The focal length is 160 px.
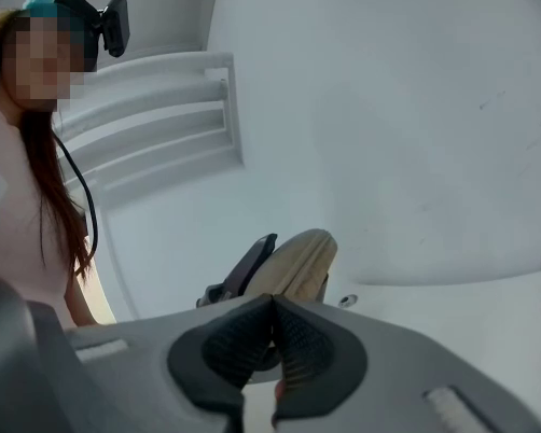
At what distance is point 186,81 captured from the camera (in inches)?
29.85

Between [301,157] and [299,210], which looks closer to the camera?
[301,157]

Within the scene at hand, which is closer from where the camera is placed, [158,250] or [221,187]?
[158,250]

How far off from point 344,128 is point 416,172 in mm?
231

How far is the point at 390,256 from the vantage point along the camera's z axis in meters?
0.417

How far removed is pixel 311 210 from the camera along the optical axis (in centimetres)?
66.6

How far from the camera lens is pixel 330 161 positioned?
0.501m

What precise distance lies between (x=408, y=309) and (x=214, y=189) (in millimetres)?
1074

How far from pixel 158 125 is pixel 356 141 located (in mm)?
1191

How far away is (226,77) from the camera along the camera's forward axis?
817 millimetres

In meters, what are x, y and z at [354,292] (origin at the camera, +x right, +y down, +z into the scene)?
(0.278, 0.255, 0.482)

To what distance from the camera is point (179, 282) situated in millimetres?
807

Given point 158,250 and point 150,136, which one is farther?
point 150,136

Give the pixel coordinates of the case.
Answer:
[303, 255]

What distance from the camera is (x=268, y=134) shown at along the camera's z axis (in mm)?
727

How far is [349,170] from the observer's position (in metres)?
0.453

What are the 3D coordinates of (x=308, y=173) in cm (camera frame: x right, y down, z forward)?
(14.8, -16.5, 60.8)

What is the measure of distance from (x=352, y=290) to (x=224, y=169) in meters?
1.000
